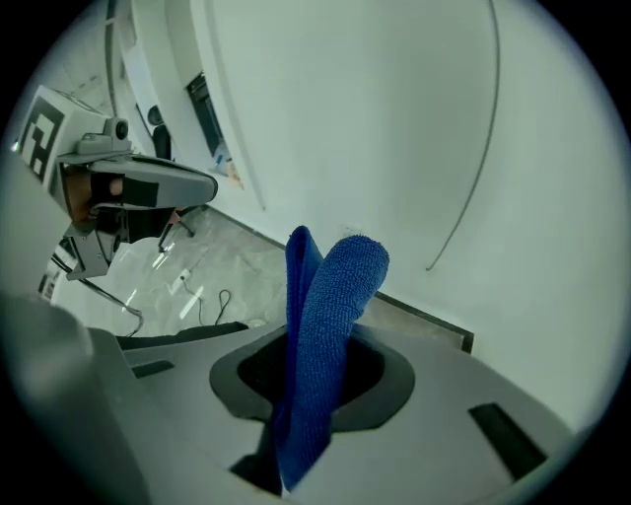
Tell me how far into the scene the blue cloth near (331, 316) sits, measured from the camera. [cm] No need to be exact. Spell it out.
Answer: eight centimetres
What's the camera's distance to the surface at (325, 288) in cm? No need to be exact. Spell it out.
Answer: eight centimetres
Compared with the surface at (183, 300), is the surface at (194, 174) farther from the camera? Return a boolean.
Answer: false
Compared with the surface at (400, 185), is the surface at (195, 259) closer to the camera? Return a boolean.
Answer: false
